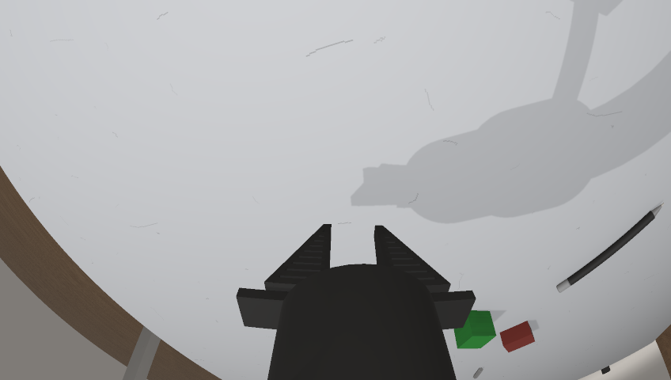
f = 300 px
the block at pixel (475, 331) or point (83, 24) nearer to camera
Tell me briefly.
Point (83, 24) is nearer the lens.
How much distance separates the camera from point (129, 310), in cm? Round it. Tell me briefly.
The camera is 33 cm from point (129, 310).
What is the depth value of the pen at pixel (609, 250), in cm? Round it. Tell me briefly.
21 cm, roughly.
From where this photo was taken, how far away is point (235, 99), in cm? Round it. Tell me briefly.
Around 15 cm.
